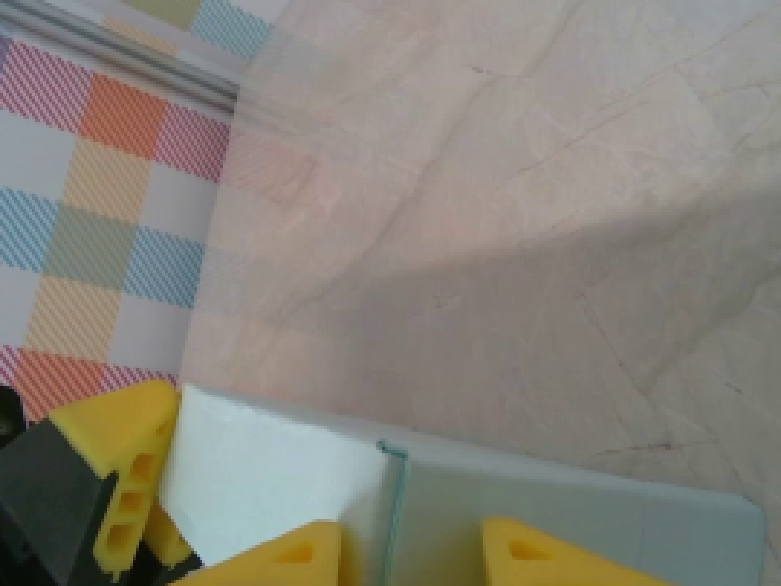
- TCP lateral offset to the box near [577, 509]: Right 2.9 centimeters
